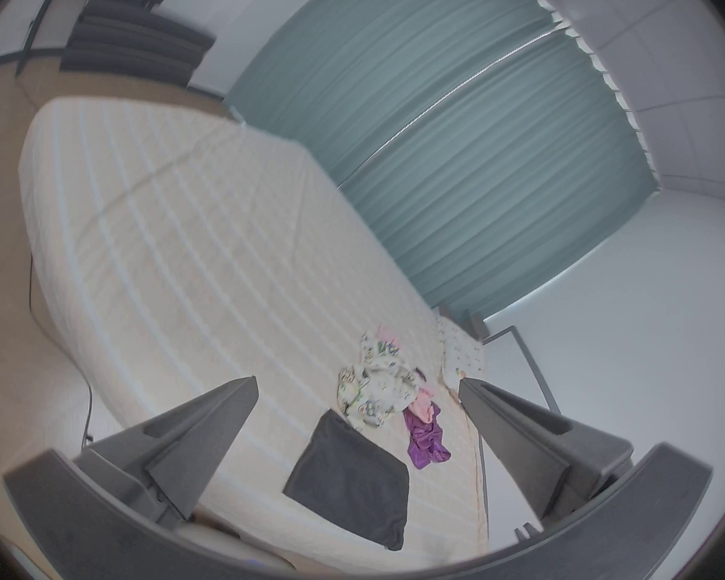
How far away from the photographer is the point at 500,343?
4.781 ft

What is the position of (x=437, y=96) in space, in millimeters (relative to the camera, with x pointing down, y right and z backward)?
(-1403, 562, -1222)

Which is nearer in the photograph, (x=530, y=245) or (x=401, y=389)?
(x=401, y=389)

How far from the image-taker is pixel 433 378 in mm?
981

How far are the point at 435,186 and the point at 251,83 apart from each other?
2001 mm

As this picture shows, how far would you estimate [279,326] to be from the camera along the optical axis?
485mm

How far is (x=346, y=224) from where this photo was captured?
1150 mm

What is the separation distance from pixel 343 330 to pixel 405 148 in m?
1.469

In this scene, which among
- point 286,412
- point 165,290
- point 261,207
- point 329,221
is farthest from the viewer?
point 329,221

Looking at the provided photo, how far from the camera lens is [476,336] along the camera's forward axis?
1640 millimetres

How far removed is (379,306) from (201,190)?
2.497ft

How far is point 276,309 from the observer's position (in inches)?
19.91

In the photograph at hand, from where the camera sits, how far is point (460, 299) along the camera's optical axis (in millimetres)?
1867

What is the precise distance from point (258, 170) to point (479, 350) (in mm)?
1679

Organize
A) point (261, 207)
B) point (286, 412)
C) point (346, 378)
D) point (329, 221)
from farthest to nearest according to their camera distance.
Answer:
1. point (329, 221)
2. point (261, 207)
3. point (346, 378)
4. point (286, 412)

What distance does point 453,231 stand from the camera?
1634 millimetres

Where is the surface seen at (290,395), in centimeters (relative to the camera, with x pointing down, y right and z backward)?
(21.7, -14.4, -41.6)

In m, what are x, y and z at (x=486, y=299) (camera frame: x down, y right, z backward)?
(0.098, 1.086, -1.805)

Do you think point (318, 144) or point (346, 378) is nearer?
point (346, 378)

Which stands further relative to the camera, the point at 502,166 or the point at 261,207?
the point at 502,166

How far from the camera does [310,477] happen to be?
1.075 ft

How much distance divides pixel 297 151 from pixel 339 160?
502mm

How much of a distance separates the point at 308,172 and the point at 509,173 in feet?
4.714
